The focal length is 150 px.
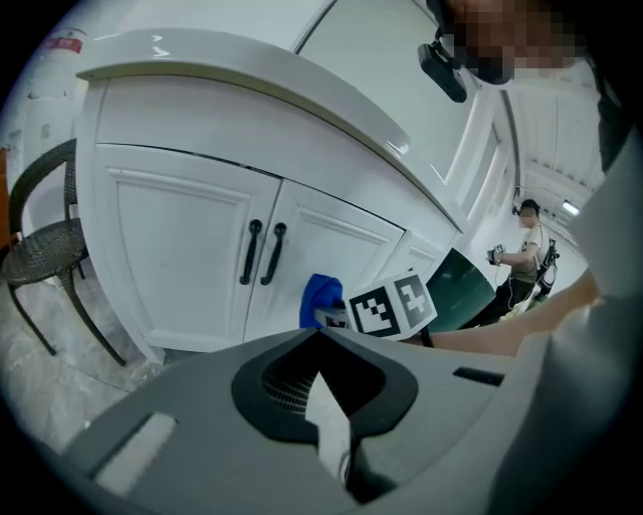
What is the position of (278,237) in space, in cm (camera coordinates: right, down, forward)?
(-6.2, -2.5, 21.9)

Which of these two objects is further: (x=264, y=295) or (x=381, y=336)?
(x=264, y=295)

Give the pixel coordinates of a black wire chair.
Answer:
(39, 251)

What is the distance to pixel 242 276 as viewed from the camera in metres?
0.251

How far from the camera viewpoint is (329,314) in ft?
0.763

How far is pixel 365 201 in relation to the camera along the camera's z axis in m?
0.251

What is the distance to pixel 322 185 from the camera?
212mm

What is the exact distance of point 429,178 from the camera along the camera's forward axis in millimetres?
243

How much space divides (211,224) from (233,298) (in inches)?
6.06

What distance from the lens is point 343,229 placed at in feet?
0.885

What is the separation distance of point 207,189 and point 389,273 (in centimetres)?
43.4

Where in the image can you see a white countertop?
(251, 87)

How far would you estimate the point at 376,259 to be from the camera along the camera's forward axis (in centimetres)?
34.7

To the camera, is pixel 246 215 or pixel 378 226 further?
pixel 378 226

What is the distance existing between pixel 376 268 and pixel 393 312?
23.9 cm

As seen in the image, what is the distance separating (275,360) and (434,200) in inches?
16.30

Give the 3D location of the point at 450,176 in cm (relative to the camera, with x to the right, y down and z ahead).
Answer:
(32.1, -19.3, 28.1)

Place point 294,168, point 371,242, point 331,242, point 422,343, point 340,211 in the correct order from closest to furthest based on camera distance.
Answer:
point 422,343, point 294,168, point 340,211, point 331,242, point 371,242

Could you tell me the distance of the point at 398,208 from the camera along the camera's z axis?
0.283m
